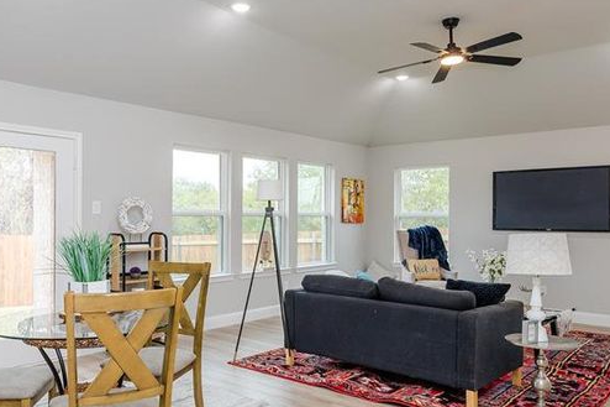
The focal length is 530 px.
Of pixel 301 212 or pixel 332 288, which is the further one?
pixel 301 212

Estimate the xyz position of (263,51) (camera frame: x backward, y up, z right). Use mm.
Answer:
(-5509, 1552, -444)

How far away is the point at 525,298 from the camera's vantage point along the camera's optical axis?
6.94 metres

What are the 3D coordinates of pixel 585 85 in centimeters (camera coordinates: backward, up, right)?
(-639, 132, 317)

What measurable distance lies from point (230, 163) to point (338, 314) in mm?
2819

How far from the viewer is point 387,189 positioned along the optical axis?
8513 millimetres

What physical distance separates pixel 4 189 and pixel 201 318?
2.41 m

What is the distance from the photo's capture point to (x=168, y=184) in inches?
224

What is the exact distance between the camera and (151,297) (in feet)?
6.70

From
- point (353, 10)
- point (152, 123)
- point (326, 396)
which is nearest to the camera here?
point (326, 396)

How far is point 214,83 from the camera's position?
5650mm

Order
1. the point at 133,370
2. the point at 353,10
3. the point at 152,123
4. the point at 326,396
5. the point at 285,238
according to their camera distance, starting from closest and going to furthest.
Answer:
the point at 133,370 < the point at 326,396 < the point at 353,10 < the point at 152,123 < the point at 285,238

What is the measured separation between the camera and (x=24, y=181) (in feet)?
14.6

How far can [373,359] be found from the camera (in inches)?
160

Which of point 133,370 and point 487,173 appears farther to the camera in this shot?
point 487,173

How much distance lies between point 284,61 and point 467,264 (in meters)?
3.96

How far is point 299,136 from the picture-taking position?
740cm

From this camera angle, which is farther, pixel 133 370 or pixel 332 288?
pixel 332 288

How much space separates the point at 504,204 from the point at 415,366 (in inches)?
165

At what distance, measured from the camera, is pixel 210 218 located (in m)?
6.29

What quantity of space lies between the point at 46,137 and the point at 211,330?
2.74 m

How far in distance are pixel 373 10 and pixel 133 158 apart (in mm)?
2710

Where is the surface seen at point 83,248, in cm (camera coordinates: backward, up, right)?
(-279, -24, -121)
